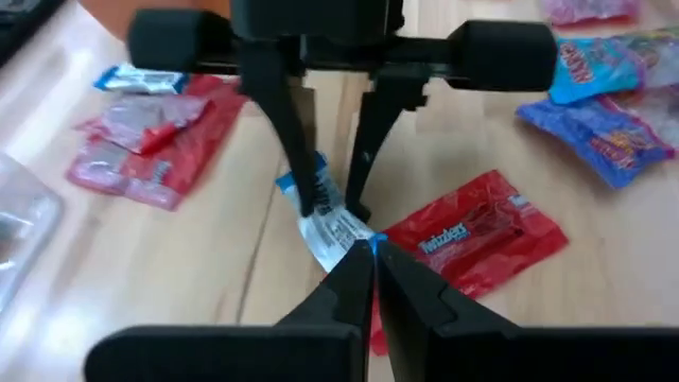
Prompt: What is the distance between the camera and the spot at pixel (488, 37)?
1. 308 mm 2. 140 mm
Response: 2

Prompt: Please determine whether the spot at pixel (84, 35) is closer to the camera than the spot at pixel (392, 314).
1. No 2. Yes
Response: 1

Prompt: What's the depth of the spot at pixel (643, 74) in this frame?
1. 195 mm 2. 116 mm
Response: 1

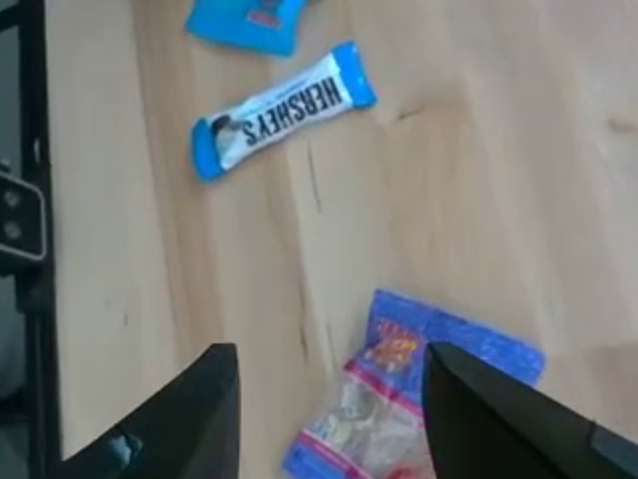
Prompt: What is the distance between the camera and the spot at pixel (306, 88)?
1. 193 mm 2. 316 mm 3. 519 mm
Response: 2

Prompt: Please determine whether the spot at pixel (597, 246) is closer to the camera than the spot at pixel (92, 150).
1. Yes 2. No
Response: 1

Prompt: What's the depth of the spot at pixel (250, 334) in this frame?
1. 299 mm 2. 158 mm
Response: 1

